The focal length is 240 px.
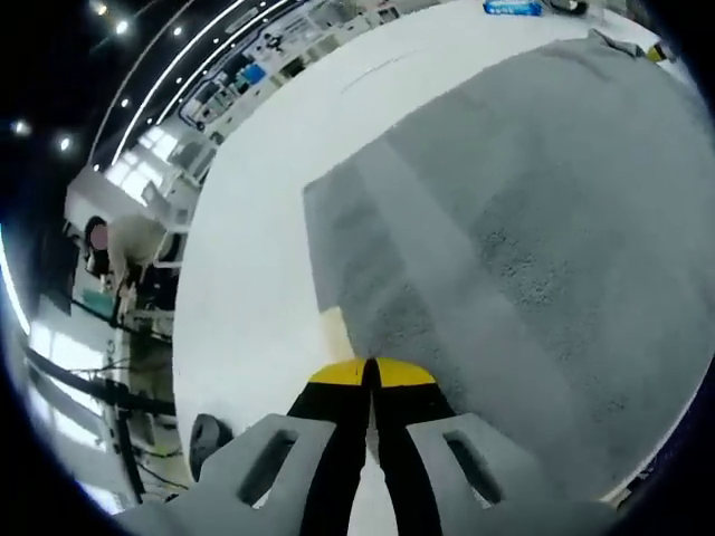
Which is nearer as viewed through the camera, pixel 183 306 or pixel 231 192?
pixel 183 306

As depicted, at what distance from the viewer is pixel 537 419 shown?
0.075 metres

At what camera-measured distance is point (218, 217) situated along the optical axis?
38.3 cm

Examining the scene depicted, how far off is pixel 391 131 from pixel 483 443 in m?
0.256

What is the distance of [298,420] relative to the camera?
2.38 inches

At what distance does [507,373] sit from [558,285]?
5.5 cm

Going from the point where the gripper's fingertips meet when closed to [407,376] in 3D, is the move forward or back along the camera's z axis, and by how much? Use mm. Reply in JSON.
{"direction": "back", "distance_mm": 33}

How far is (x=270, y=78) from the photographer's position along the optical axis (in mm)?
1771

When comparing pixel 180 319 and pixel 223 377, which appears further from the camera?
pixel 180 319

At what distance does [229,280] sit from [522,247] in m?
0.298

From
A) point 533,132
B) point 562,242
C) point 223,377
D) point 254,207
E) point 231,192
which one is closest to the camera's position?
point 562,242

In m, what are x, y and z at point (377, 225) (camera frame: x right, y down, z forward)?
(0.007, -0.027, 0.177)

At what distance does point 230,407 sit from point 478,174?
0.301 m

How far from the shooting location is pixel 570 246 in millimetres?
101

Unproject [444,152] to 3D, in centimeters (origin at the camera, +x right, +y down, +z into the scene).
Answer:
(6.4, -9.0, 17.5)

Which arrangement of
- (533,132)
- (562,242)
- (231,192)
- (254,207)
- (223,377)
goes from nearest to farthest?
(562,242) → (533,132) → (223,377) → (254,207) → (231,192)

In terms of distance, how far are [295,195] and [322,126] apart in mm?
138

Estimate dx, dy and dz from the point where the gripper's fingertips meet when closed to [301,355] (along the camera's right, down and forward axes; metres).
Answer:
(-0.046, 0.020, 0.037)

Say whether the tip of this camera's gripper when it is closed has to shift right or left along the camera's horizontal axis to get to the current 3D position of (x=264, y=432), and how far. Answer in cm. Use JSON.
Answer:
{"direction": "left", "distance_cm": 2.8}

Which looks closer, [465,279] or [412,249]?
[465,279]

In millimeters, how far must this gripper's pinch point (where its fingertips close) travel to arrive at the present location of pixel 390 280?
50

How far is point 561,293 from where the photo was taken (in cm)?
9.6

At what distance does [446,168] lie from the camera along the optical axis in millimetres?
167

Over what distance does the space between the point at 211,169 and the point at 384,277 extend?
874mm

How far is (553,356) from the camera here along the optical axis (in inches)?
3.37

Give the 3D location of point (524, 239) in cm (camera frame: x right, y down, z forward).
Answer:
(9.3, -1.3, 11.8)

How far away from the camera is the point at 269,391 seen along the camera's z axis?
161 millimetres
